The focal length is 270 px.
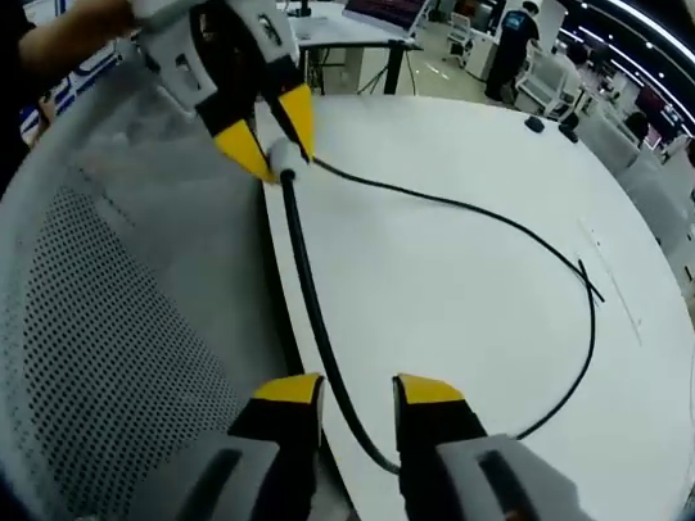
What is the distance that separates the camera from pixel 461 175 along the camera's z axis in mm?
408

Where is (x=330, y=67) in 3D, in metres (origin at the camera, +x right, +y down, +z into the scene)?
(-0.174, -1.724, 1.979)

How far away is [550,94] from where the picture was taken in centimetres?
159.3

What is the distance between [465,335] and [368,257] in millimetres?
139

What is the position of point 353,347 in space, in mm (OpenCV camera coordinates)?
(6, 82, 249)

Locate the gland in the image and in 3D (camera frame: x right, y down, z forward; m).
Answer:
[288,161], at (-0.033, -0.054, 0.139)

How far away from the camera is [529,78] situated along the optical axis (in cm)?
173.8

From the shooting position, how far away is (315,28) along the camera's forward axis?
1.378 feet

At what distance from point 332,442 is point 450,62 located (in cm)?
492.7

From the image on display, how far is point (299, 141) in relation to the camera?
0.151 meters

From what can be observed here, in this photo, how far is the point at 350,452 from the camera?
0.638 feet

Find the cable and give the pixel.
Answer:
(317,320)

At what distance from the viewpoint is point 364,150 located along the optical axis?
409 millimetres

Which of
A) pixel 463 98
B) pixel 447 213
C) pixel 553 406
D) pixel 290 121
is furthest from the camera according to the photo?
pixel 463 98

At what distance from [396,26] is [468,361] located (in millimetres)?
636

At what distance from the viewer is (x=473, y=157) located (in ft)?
1.464

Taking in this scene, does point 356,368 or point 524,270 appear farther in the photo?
point 524,270

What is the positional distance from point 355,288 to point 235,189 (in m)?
0.209

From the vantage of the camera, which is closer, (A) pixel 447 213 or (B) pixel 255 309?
(B) pixel 255 309
